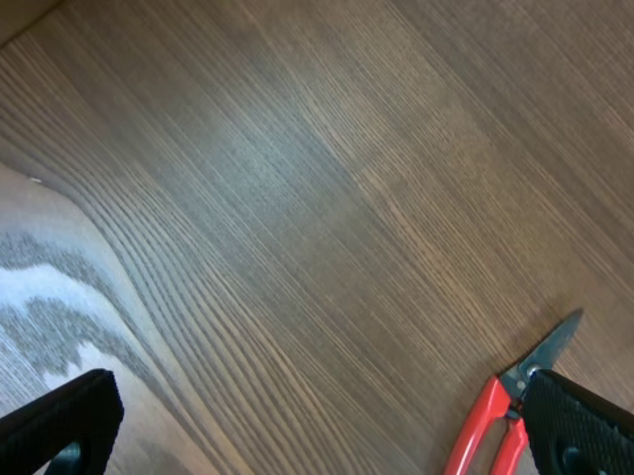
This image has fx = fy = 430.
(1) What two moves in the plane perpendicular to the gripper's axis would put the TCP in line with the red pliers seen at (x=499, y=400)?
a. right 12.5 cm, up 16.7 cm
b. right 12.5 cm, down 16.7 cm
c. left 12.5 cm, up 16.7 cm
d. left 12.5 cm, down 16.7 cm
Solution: b. right 12.5 cm, down 16.7 cm
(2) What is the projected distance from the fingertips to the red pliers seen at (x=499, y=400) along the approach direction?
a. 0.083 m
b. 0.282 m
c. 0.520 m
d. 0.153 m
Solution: d. 0.153 m
